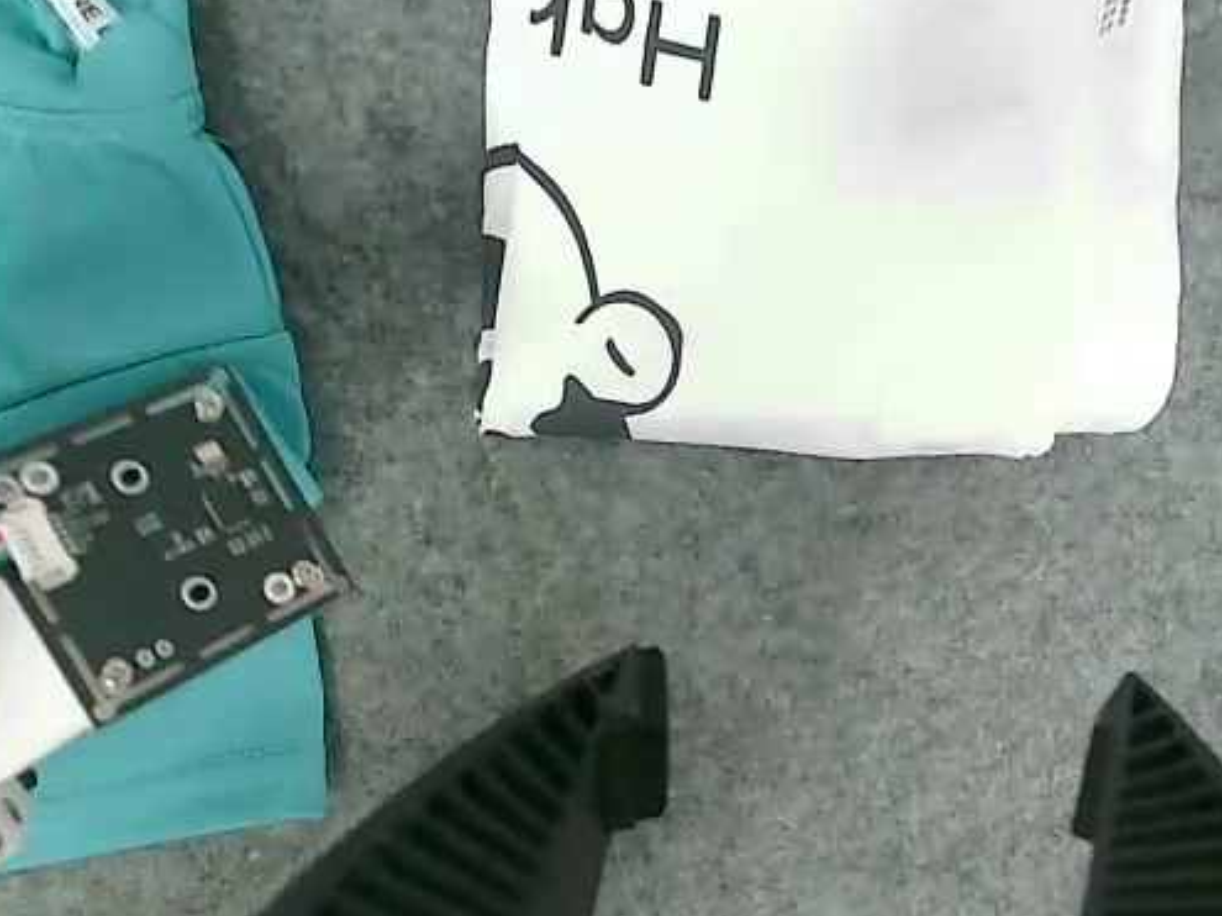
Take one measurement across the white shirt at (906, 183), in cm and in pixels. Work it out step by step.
Real size ≈ 15.9 cm
Edges: (480, 183), (1178, 183)
Size in pixels = 1178 - 480 = 698 px
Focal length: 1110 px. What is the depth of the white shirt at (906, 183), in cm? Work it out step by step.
Distance = focal length × real size / size in pixels = 1110 × 15.9 / 698 = 25.3 cm
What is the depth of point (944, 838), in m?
0.29
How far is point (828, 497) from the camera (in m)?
0.28
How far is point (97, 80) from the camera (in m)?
0.22
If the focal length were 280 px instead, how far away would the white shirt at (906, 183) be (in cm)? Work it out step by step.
Distance = focal length × real size / size in pixels = 280 × 15.9 / 698 = 6.4 cm
